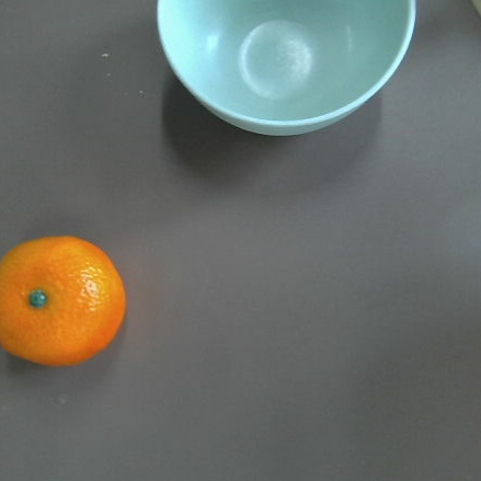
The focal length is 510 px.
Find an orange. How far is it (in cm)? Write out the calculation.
Pixel: (56, 295)
Endpoints: (55, 237), (55, 365)
Span in the image = 365 - 237 = 128 px
Real span ~ 6.6 cm
Depth = focal length * real span / span in the image = 510 * 6.6 / 128 = 26.3 cm
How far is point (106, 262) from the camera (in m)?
0.28
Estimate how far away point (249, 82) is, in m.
0.32
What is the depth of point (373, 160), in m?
0.31
